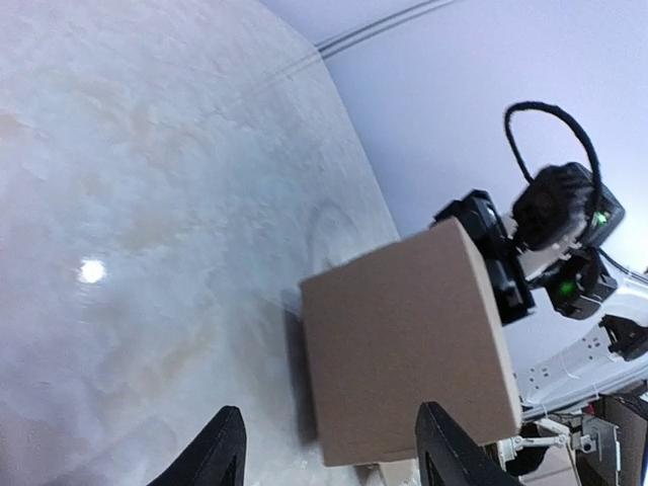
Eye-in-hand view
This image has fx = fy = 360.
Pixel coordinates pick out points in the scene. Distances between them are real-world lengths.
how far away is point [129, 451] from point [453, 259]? 16.4 centimetres
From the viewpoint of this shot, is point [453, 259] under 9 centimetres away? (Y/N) N
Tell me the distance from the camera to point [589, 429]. 75.3 centimetres
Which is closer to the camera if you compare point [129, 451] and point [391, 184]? Point [129, 451]
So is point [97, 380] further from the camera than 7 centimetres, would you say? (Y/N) Y
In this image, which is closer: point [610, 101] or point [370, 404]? Point [370, 404]
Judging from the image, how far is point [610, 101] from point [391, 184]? 54.3 centimetres
